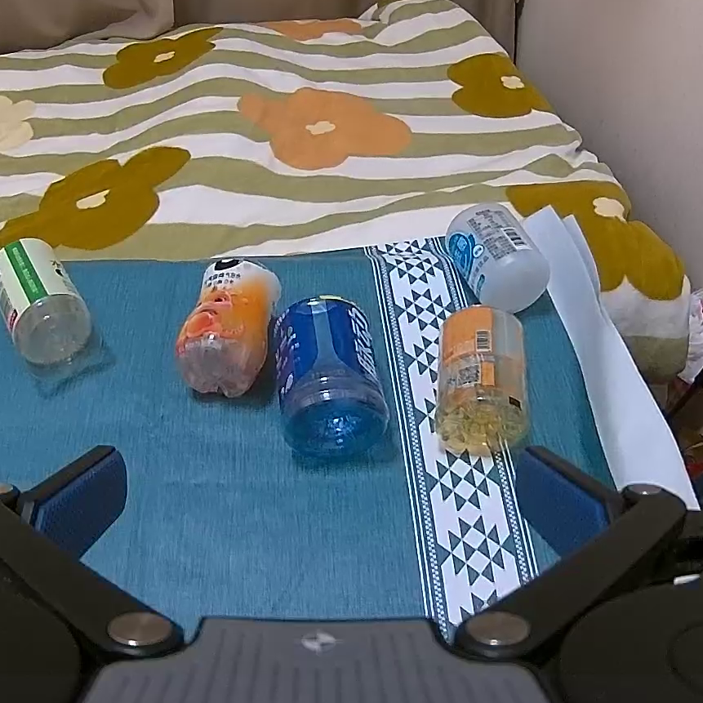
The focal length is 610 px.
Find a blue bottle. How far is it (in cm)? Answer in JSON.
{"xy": [331, 397], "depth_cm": 34.3}
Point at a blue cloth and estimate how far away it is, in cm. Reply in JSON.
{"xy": [232, 526], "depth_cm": 34.8}
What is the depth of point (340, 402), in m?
0.343
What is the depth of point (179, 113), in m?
0.991
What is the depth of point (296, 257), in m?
0.533
